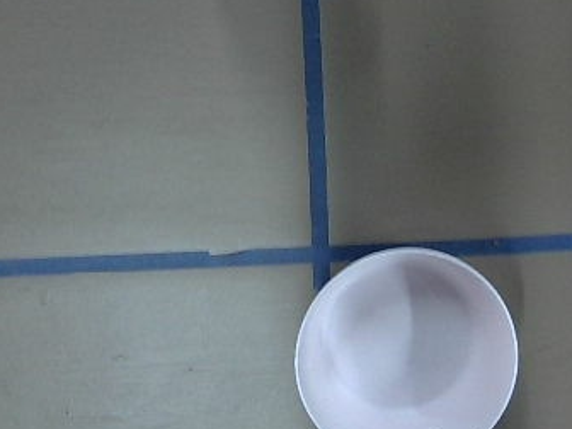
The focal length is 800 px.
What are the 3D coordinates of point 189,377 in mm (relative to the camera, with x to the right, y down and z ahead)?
(-56, 96, 478)

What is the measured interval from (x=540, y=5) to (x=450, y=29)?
5.2 cm

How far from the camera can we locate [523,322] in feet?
1.515

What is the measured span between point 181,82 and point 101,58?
0.046m

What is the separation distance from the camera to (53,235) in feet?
1.547

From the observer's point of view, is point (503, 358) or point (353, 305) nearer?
point (503, 358)

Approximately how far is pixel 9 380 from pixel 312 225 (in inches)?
7.90

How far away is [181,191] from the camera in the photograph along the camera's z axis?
1.522 feet

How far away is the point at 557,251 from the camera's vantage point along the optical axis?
0.455 metres

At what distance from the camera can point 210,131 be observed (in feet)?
1.503

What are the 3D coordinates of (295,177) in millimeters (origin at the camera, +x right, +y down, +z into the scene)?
(6, -21, 459)

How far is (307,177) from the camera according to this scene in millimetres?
459

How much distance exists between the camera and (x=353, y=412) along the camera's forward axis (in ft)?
1.507

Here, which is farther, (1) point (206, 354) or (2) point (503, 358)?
(1) point (206, 354)

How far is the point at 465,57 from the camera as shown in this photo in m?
0.444

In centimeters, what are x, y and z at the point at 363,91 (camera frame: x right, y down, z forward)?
(4.4, -7.0, 45.0)

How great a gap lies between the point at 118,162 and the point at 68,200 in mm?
36

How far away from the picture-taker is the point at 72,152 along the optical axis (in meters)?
0.464

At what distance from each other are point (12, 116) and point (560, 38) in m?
0.312

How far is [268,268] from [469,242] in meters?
0.118
